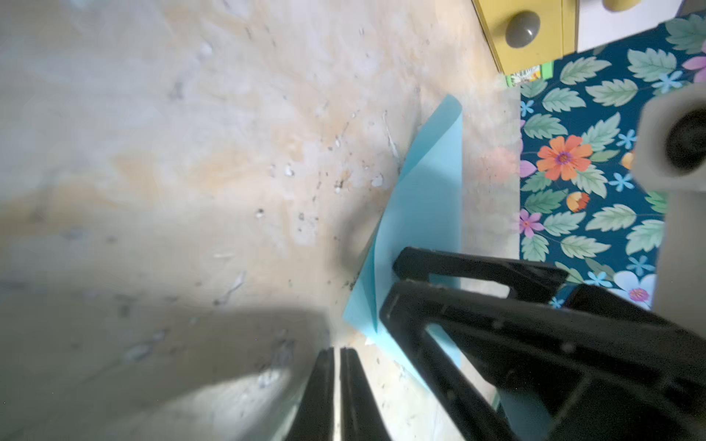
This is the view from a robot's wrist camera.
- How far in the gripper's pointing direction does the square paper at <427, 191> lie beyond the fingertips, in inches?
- Approx. 2.9 inches.
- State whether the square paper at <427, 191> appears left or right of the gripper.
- Right, judging by the image.
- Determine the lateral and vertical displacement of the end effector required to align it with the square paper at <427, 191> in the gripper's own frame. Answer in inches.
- You'd move 2.0 inches to the right and 1.5 inches up.
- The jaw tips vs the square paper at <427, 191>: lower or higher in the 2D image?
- In the 2D image, the jaw tips appear lower than the square paper at <427, 191>.
